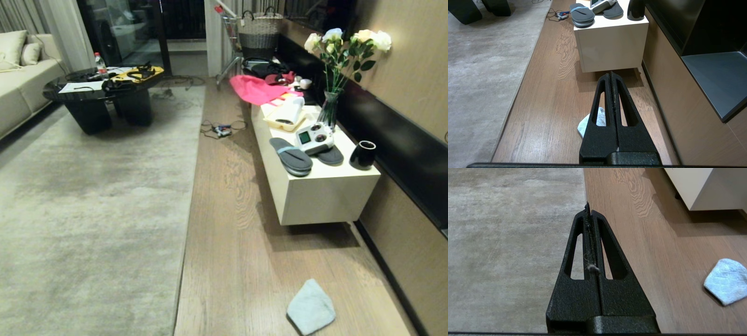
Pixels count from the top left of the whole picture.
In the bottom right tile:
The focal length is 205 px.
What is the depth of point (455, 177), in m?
1.31
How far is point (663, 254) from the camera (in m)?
0.91
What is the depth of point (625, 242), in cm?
96.4
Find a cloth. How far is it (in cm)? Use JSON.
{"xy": [729, 281], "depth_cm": 77.8}
